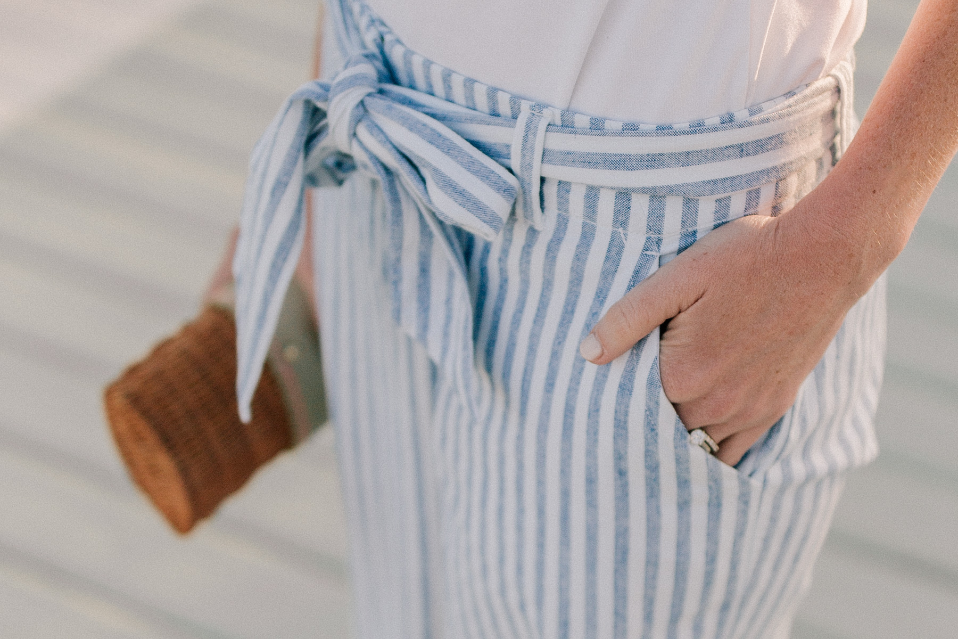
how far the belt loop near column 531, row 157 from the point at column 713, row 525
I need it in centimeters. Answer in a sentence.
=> They're about 20.0 centimeters apart.
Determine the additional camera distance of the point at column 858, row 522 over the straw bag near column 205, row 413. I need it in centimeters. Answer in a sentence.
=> It's 29.0 centimeters deeper.
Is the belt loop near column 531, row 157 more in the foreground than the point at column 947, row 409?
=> yes
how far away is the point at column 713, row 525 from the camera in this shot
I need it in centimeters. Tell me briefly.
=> About 68.7 centimeters from the camera.
